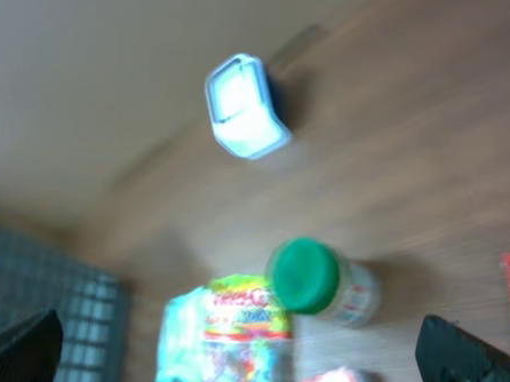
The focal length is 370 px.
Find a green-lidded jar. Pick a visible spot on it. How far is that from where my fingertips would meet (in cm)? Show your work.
Where the fingertips would meet: pixel (238, 331), depth ≈ 9.5 cm
Green-lidded jar: pixel (325, 287), depth ≈ 29.7 cm
Ahead = object depth - fingertip depth = 29.7 - 9.5 = 20.2 cm
Right of the fingertips ≈ 6.9 cm
Down from the fingertips ≈ 3.9 cm
Distance = √(ahead² + right² + down²) = √(20.2² + 6.9² + 3.9²) = 21.7 cm
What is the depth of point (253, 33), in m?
0.584
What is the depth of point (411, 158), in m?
0.378
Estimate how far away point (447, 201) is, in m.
0.335
